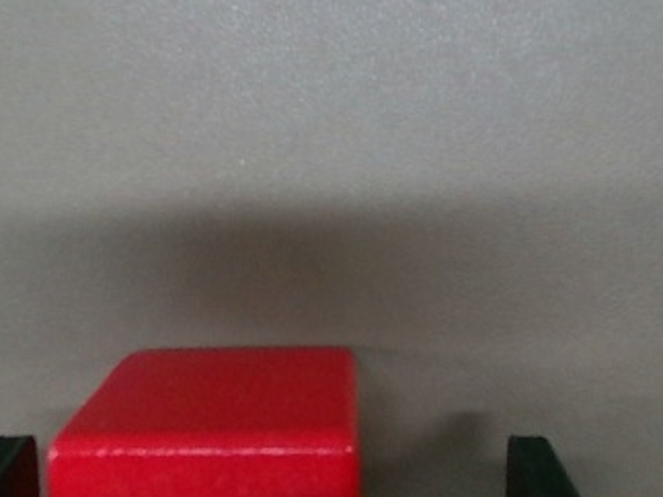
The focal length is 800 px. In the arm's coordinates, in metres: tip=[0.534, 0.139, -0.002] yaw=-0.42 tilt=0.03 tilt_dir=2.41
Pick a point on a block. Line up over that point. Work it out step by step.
Block: pixel (206, 491)
Where the gripper would land: (275, 455)
Error right in the image ≈ -0.005 m
Error up in the image ≈ 0.016 m, after correcting for the viewing angle (in raw pixels, the point is below the landing spot)
Image right, in the arm's axes = (cos(yaw), sin(yaw)) = (cos(-0.42), sin(-0.42)) = (0.913, -0.408)
Image up, in the arm's axes = (-sin(yaw), cos(yaw)) = (0.408, 0.913)
Move = error right · image right + error up · image up = -0.005 · (0.913, -0.408) + 0.016 · (0.408, 0.913) = (0.002, 0.017) m
Goal = tip + move = (0.534, 0.139) + (0.002, 0.017) = (0.536, 0.156) m
Length of the move = √(0.002² + 0.017²) = 0.017 m
Lined up before moving (within 0.02 m)? 0.017 < 0.02, so yes
